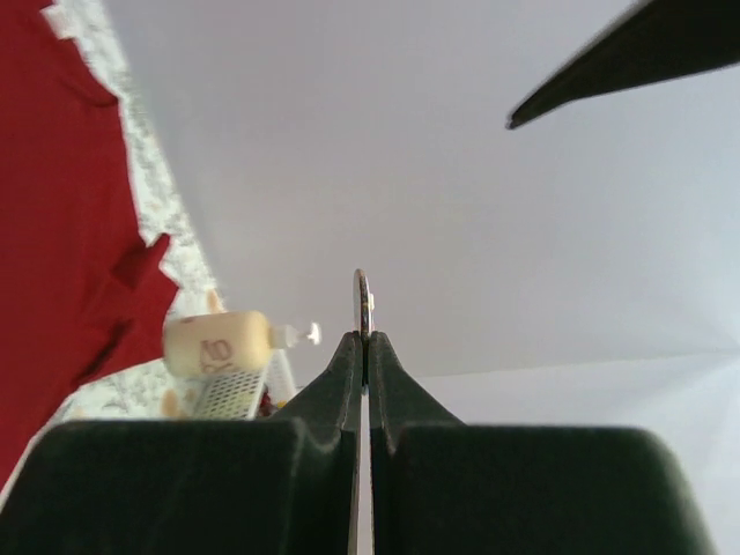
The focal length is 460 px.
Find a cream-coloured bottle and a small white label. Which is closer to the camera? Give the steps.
Cream-coloured bottle: pixel (227, 341), depth ≈ 55.3 cm
Small white label: pixel (58, 22), depth ≈ 43.8 cm
Compare the depths: 43.8 < 55.3
Answer: small white label
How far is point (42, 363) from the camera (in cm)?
36.5
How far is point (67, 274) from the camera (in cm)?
40.4
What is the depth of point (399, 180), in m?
0.684
